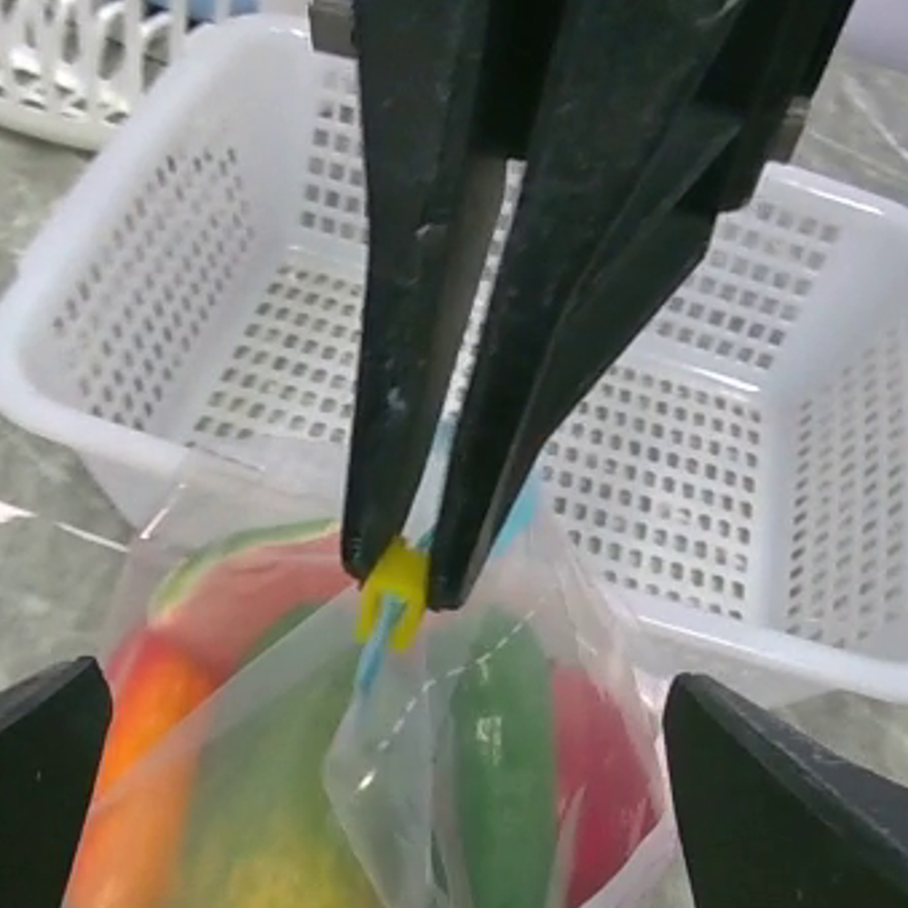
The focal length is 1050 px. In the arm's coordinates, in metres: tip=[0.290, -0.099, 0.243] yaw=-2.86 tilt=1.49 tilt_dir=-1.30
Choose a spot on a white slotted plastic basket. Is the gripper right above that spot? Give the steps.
White slotted plastic basket: pixel (767, 483)
Going straight down, the gripper lands at: (345, 864)
Gap right in the image ~ 0.198 m
Gap up in the image ~ 0.251 m
Image right, in the arm's axes = (cos(yaw), sin(yaw)) = (cos(-2.86), sin(-2.86)) = (-0.961, -0.278)
Image up, in the arm's axes = (-sin(yaw), cos(yaw)) = (0.278, -0.961)
Move = gap right * image right + gap up * image up = 0.198 * (-0.961, -0.278) + 0.251 * (0.278, -0.961) = (-0.120, -0.296) m
Goal = tip + move = (0.290, -0.099) + (-0.120, -0.296) = (0.170, -0.395) m
Distance to move = sqrt((-0.120)**2 + (-0.296)**2) = 0.319 m
Lined up (within 0.02 m)? 0.319 >= 0.02, so no
